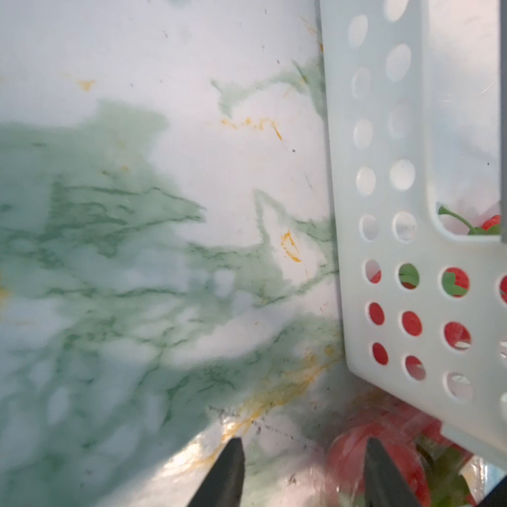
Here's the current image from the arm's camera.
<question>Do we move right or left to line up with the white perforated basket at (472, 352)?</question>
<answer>right</answer>
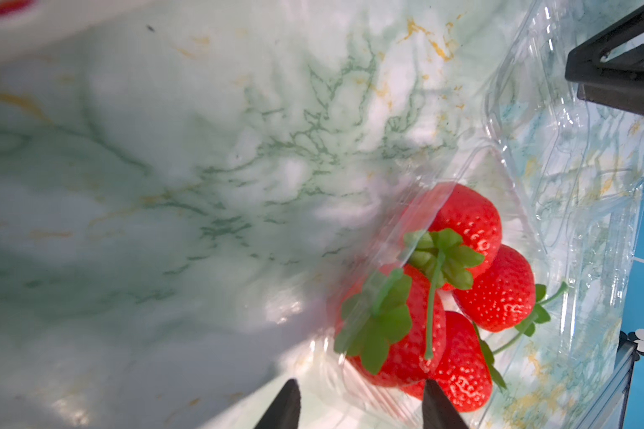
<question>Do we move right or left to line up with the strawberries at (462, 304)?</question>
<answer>right</answer>
